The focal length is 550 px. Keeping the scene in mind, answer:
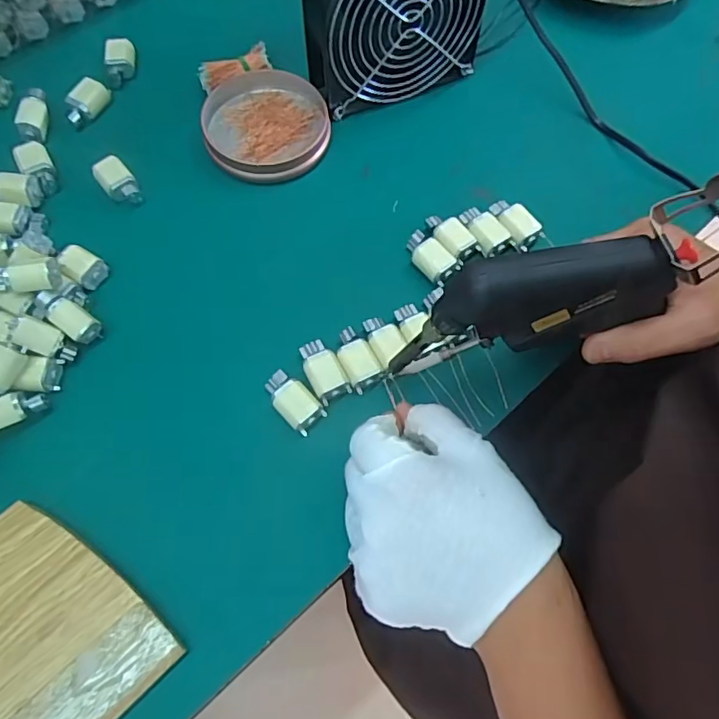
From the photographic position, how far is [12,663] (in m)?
0.27

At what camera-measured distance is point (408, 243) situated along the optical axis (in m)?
0.37

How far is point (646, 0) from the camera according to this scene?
46.2cm

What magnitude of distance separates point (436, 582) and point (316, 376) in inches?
5.18

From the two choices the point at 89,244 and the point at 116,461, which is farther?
the point at 89,244

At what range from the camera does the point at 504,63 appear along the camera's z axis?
17.34 inches

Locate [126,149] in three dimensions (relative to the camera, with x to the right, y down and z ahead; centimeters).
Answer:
(-17.0, -15.3, 40.3)

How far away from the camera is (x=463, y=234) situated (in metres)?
0.36

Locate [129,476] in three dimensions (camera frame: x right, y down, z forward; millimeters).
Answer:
(-131, 66, 314)

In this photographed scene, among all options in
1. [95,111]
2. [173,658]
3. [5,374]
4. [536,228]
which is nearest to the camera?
[173,658]

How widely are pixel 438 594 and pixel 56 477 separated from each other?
0.22m

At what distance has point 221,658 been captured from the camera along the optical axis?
274 millimetres

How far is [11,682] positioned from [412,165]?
0.39m

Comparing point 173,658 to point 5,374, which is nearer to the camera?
point 173,658

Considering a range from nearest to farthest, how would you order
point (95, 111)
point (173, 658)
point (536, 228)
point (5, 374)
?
point (173, 658), point (5, 374), point (536, 228), point (95, 111)

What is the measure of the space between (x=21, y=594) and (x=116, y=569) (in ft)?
0.15

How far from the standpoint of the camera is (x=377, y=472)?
0.838 feet

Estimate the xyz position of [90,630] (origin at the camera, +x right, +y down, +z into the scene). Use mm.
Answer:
(-133, 134, 272)

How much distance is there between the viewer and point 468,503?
0.806ft

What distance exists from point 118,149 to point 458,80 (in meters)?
0.26

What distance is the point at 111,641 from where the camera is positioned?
27.1 centimetres

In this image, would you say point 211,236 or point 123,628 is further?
point 211,236

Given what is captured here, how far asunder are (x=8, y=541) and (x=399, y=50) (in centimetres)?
38.4
